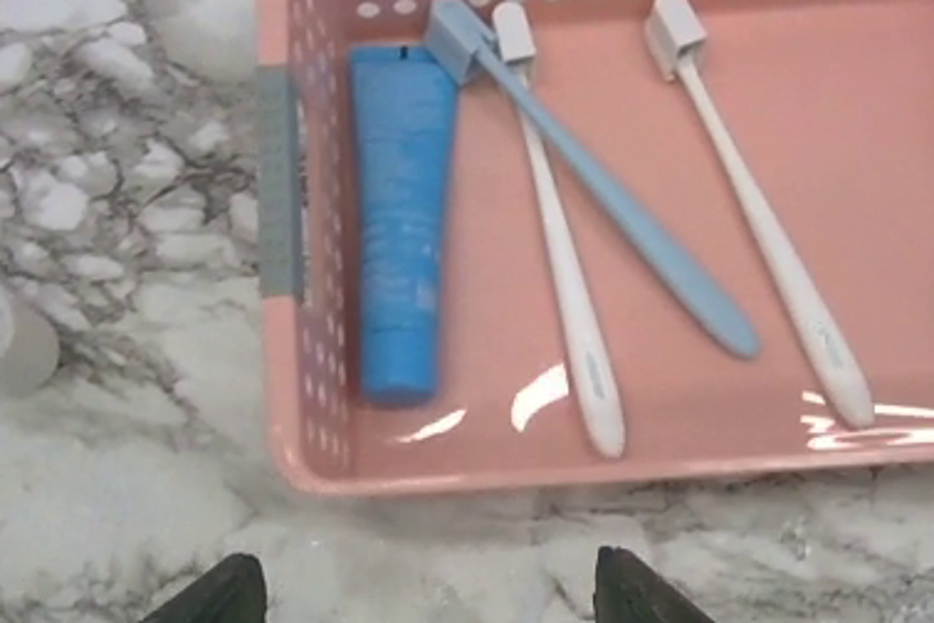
sideways alignment to the pink basket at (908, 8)	Right 19 cm
gripper tip distance to the tube at (406, 97)	28 cm
the pink basket approach-axis distance ahead of gripper	31 cm
